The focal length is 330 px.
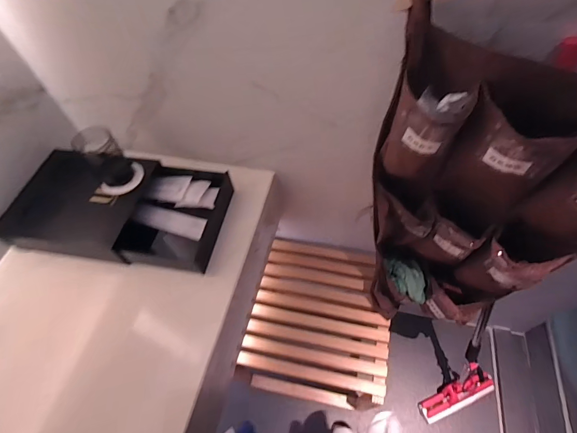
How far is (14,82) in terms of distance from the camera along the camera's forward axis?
0.682 meters

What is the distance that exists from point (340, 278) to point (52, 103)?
0.869 metres

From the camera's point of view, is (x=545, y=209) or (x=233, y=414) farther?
(x=233, y=414)

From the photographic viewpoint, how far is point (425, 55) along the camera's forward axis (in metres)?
0.412

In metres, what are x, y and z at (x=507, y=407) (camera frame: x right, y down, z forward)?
(0.781, 0.676, 1.170)

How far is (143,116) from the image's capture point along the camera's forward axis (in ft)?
2.550

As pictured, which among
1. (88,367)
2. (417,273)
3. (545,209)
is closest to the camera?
(545,209)

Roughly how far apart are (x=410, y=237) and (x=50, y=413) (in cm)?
95.0

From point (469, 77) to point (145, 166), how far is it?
659 mm

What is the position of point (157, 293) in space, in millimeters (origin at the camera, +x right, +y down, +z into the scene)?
(-442, 259, 1162)

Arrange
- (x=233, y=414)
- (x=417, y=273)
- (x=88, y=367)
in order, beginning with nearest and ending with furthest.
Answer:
(x=417, y=273) < (x=88, y=367) < (x=233, y=414)

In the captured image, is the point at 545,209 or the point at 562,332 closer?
the point at 545,209

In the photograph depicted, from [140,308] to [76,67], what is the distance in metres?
0.734

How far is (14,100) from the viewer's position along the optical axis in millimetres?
710

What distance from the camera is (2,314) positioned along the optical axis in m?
0.703

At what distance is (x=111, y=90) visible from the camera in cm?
70.9

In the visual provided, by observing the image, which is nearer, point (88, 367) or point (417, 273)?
point (417, 273)

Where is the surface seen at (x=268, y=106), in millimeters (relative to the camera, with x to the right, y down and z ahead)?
(-40, -224, 665)

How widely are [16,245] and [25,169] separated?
18.6 cm

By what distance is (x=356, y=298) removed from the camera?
0.956 metres

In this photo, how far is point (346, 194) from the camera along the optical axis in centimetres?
84.0

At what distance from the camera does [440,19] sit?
17.44 inches

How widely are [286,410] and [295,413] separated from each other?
1.31 inches
